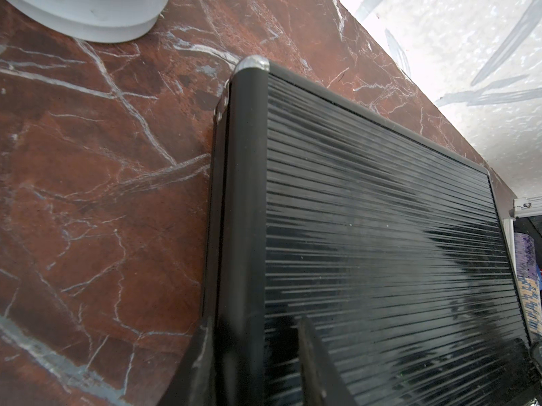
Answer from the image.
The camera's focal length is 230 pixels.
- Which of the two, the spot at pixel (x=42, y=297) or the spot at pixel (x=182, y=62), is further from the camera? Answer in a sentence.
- As for the spot at pixel (x=42, y=297) and the spot at pixel (x=182, y=62), the farther away is the spot at pixel (x=182, y=62).
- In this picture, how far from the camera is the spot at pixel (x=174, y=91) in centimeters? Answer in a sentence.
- Measured from the camera, the spot at pixel (x=174, y=91) is 15.8 centimetres away.
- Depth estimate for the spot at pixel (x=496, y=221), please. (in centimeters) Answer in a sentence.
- The distance from the camera to the spot at pixel (x=496, y=221) is 23.9 centimetres.
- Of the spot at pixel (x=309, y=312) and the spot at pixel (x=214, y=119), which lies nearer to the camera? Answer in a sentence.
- Comparing the spot at pixel (x=309, y=312) and the spot at pixel (x=214, y=119), the smaller distance from the camera belongs to the spot at pixel (x=309, y=312).
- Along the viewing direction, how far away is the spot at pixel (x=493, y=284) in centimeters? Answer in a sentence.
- The range from the camera to the spot at pixel (x=493, y=284) is 20.5 centimetres.
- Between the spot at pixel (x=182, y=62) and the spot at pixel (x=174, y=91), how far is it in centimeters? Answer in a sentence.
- From the spot at pixel (x=174, y=91) to the spot at pixel (x=182, y=62) it is 2.5 centimetres.
